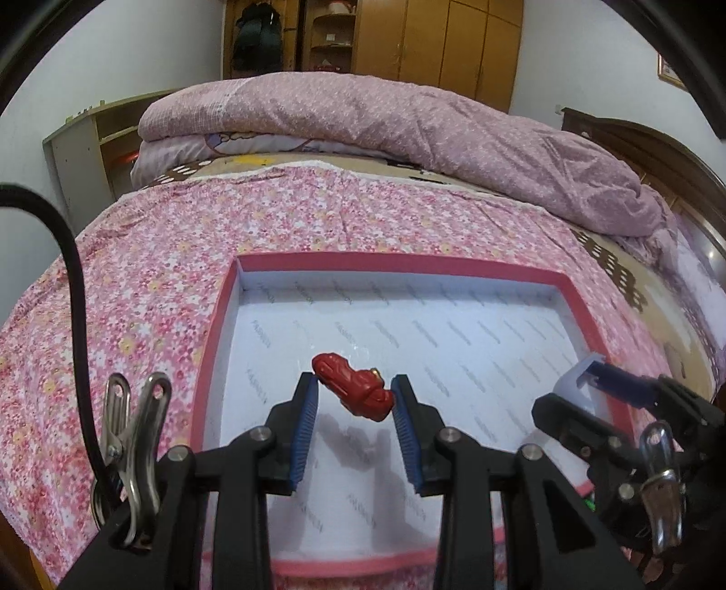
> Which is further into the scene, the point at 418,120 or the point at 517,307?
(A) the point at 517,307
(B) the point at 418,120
B
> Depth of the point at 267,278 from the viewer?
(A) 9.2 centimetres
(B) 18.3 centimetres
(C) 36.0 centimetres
B
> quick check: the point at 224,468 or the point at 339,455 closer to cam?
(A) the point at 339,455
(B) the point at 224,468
B
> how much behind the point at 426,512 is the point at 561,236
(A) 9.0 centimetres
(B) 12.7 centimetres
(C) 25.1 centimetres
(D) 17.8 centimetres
C
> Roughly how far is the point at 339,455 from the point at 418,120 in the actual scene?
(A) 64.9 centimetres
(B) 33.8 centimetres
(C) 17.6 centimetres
A
